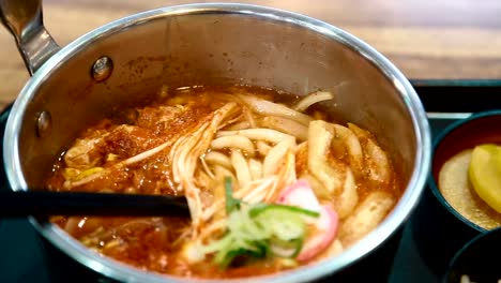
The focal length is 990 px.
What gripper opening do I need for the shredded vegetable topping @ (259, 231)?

47mm

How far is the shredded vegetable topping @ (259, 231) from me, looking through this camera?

391mm

